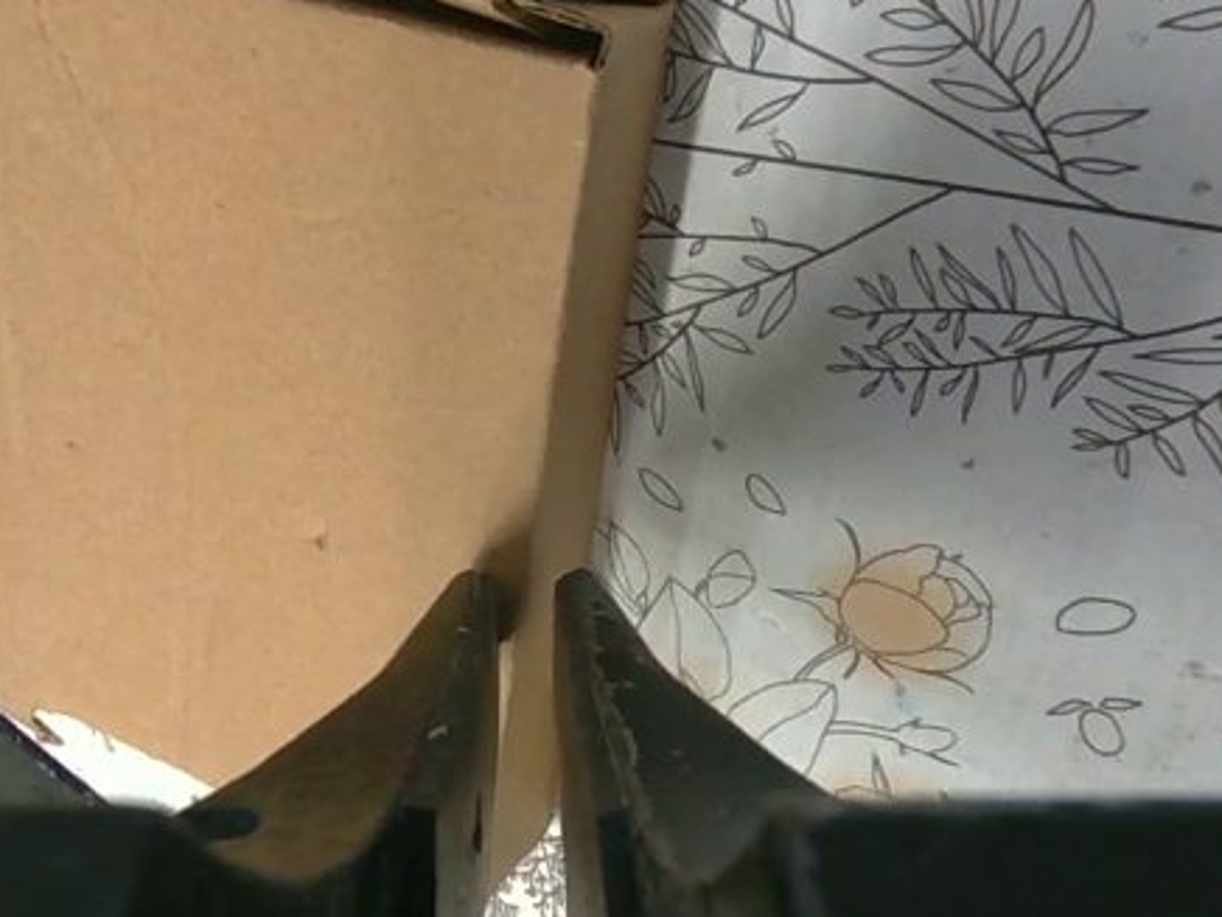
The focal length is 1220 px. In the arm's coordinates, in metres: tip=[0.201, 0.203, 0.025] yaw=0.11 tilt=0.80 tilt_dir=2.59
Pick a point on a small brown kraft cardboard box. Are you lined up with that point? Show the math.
Small brown kraft cardboard box: pixel (262, 127)
Spot straight below the gripper: (632, 523)
Offset right in the picture ≈ -0.027 m
Offset up in the picture ≈ 0.054 m
Picture right, in the arm's axes = (cos(yaw), sin(yaw)) = (cos(0.11), sin(0.11)) = (0.994, 0.110)
Picture up, in the arm's axes = (-sin(yaw), cos(yaw)) = (-0.110, 0.994)
Move = offset right × picture right + offset up × picture up = -0.027 × (0.994, 0.110) + 0.054 × (-0.110, 0.994) = (-0.033, 0.051) m
Target = tip + move = (0.201, 0.203) + (-0.033, 0.051) = (0.168, 0.254) m
Distance to move = √((-0.033)² + 0.051²) = 0.061 m
Lined up (within 0.02 m)? 0.061 ≥ 0.02, so no
